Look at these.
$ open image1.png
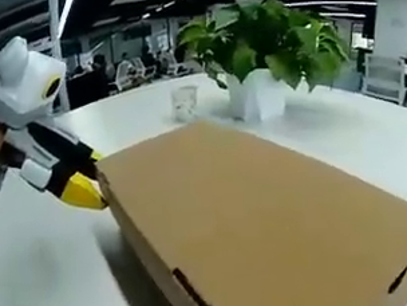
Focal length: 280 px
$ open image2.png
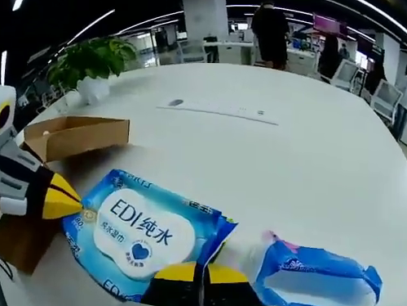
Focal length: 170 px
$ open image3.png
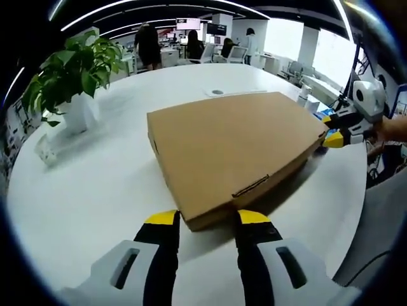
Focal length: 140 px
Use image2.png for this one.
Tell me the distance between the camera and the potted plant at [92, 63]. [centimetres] 49.5
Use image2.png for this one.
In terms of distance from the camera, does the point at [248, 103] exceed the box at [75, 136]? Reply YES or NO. YES
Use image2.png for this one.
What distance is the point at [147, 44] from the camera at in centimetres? 491.8
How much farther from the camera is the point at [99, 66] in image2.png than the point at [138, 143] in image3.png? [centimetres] 25.5
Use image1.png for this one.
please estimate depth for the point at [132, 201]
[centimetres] 20.3
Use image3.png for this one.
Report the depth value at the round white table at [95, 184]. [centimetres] 18.3
